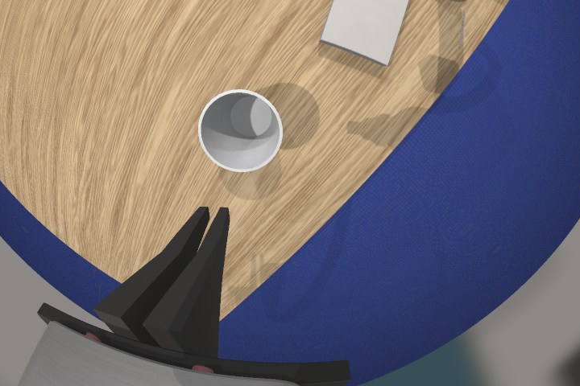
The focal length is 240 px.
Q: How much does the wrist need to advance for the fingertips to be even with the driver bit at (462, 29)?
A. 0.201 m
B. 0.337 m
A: A. 0.201 m
